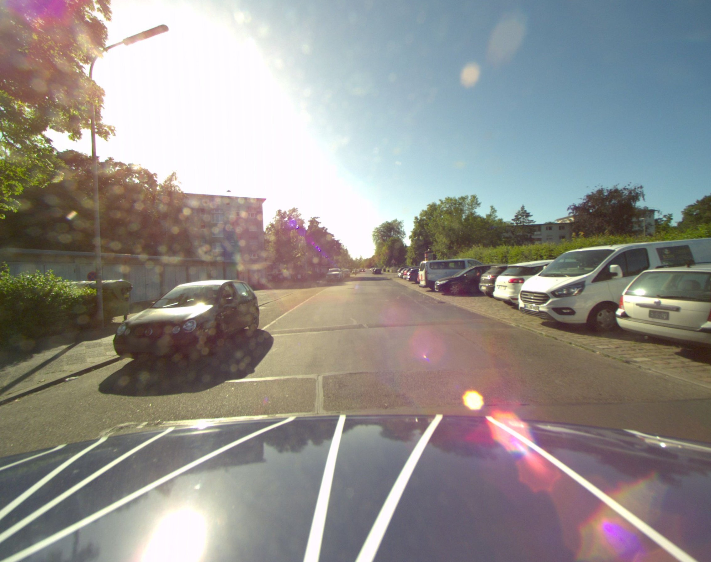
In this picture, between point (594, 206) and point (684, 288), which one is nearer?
point (684, 288)

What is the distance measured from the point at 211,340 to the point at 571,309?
7735 millimetres

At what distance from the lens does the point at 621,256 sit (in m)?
6.71

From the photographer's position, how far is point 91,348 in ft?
21.7

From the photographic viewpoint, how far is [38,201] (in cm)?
1942

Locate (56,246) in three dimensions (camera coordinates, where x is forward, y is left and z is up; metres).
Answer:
(22.66, 25.07, 2.84)

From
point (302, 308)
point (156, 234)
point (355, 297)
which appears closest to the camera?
point (302, 308)

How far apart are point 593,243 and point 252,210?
2107 inches

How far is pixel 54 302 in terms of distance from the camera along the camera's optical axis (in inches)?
273

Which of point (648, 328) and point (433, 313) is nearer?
point (648, 328)

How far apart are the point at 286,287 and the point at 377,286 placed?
9.77 metres

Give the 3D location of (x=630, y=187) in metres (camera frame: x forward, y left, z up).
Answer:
(71.93, -66.62, 22.78)

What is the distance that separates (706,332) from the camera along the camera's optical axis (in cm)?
429

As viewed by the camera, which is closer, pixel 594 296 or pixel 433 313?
pixel 594 296

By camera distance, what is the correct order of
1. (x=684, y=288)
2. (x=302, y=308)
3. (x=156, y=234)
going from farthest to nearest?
(x=156, y=234) → (x=302, y=308) → (x=684, y=288)

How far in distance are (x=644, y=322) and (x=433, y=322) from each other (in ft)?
14.6

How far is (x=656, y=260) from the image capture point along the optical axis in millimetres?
6671

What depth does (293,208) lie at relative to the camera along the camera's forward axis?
62729 millimetres

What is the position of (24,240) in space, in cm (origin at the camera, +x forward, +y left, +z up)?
(1948, 2396, 289)

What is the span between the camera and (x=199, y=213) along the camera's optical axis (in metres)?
50.8

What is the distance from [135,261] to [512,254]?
990 inches

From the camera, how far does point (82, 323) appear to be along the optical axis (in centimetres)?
788

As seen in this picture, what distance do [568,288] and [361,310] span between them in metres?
6.54
